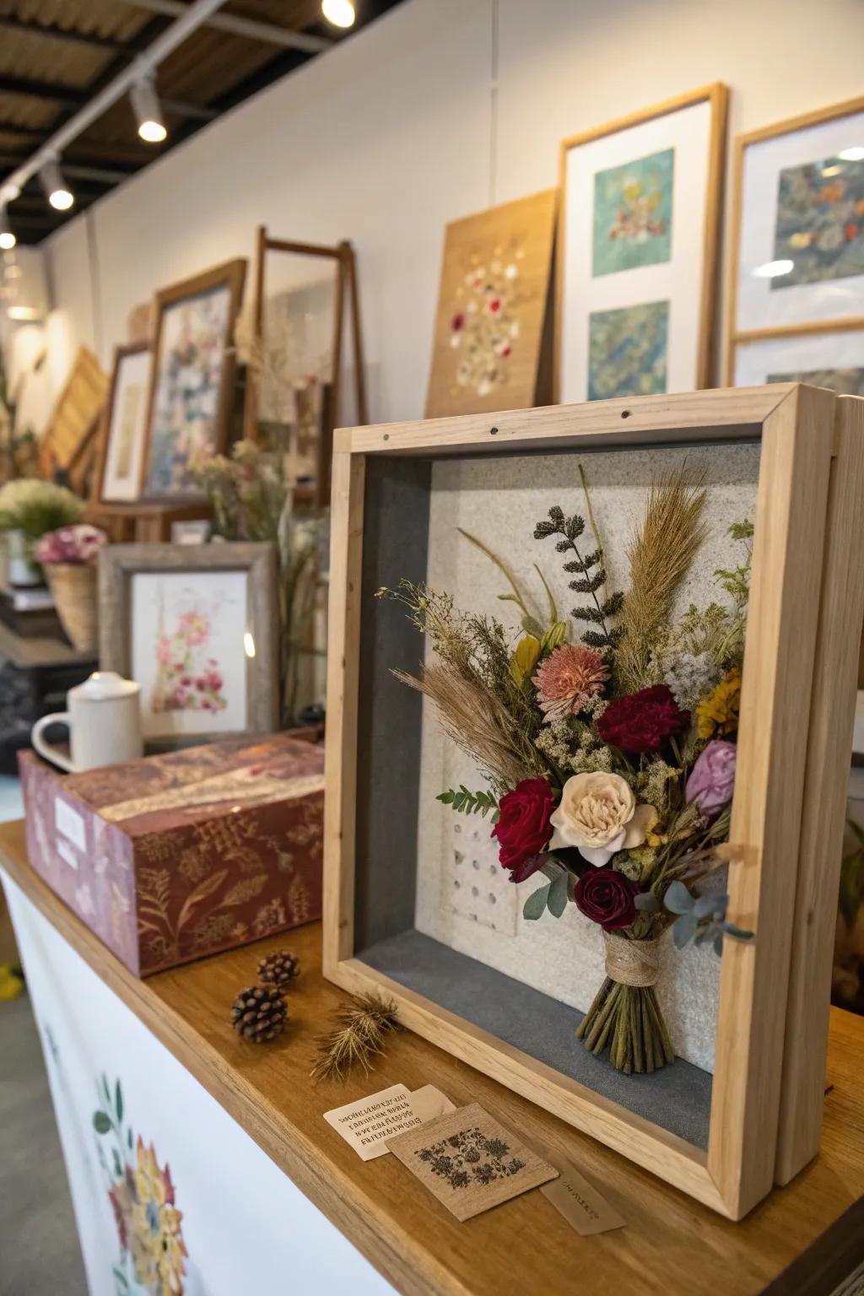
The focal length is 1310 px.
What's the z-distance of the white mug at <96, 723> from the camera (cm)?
The camera is 113.4 cm from the white mug at <96, 723>.
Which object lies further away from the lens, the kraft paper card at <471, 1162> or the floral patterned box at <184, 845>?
The floral patterned box.
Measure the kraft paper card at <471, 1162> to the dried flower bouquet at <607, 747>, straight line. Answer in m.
Just about 0.236 m.
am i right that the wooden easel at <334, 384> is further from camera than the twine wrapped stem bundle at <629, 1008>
Yep.
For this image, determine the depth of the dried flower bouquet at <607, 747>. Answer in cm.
71.7 cm.
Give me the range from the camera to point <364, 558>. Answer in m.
I'd say 0.858 m.
